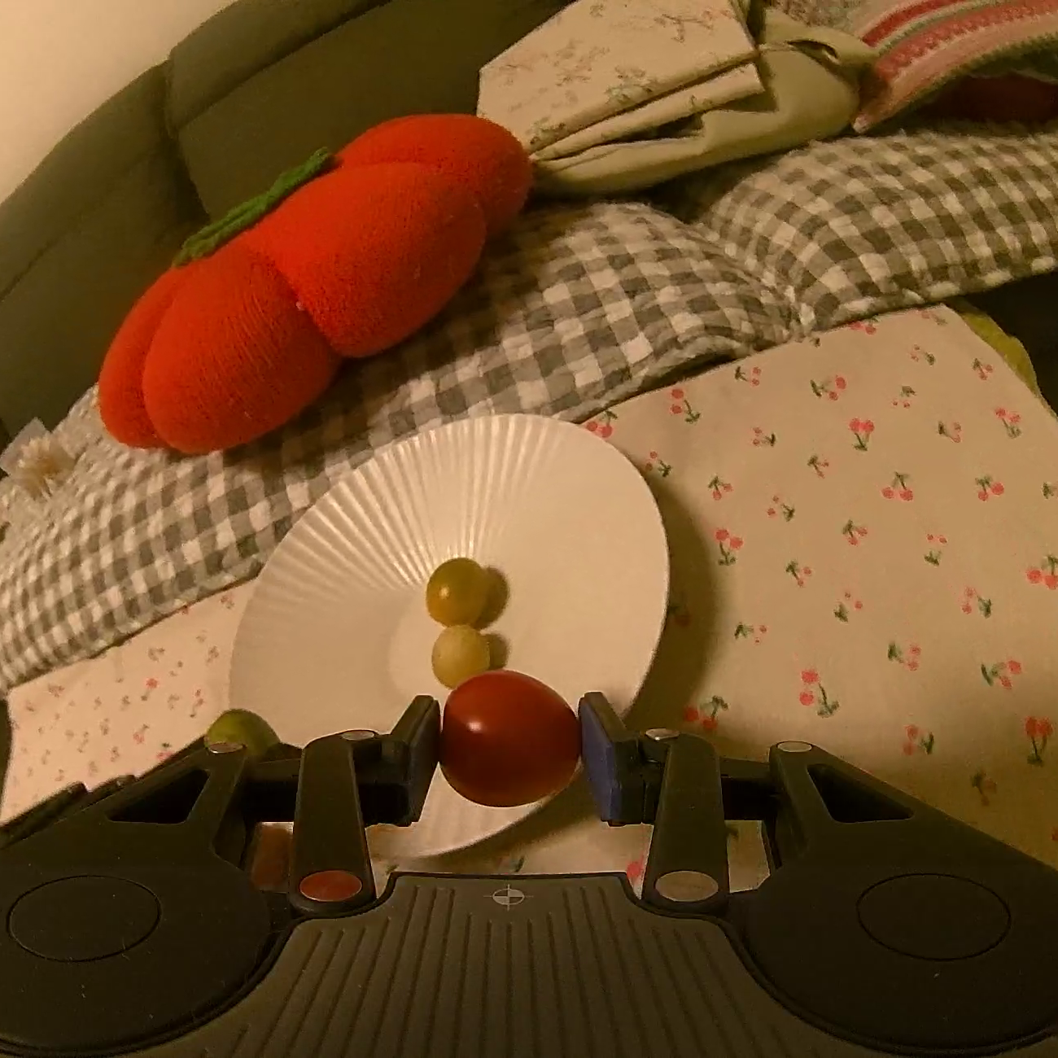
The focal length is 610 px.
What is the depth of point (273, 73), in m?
0.554
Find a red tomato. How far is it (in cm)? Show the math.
Pixel: (511, 740)
Edges: (509, 671), (509, 806)
Span in the image = 806 - 671 = 135 px
Actual span ≈ 3.0 cm
Depth = focal length · actual span / span in the image = 610 · 3.0 / 135 = 13.6 cm
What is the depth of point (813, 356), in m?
0.264
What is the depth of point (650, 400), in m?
0.289
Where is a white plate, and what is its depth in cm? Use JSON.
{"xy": [534, 497], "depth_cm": 27.8}
